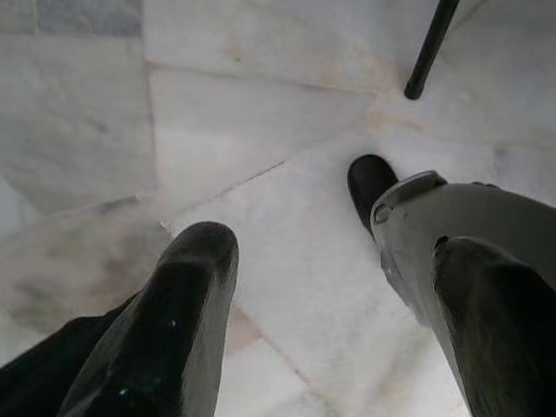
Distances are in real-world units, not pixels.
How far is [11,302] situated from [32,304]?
0.127 ft

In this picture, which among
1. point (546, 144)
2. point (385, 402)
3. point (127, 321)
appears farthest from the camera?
point (385, 402)

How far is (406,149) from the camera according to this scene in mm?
626

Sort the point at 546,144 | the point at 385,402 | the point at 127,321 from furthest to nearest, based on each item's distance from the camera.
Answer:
the point at 385,402 > the point at 546,144 > the point at 127,321

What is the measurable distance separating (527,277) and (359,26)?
610 millimetres

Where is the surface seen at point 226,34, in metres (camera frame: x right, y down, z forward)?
(-0.076, -0.257, 0.644)

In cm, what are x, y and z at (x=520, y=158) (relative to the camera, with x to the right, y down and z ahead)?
(34.8, -7.1, 60.8)

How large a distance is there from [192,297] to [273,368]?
0.67 m

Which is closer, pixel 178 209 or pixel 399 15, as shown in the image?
pixel 399 15

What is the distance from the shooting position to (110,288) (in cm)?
72.6

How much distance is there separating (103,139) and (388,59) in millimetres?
452

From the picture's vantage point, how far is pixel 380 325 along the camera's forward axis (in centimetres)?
65.7

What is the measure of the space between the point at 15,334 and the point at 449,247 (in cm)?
84.8

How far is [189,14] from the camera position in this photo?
64.9 cm

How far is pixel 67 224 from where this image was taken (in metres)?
0.72

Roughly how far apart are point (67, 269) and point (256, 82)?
43.4 cm

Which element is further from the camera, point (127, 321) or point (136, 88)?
point (136, 88)

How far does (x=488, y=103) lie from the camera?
1.978ft

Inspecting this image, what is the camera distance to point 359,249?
0.65 m

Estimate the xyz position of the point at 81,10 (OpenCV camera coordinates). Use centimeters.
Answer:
(-30.1, -30.5, 67.8)

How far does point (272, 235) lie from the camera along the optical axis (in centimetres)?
66.8

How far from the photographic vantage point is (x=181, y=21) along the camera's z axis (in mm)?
653

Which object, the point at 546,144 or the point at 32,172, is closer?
the point at 546,144
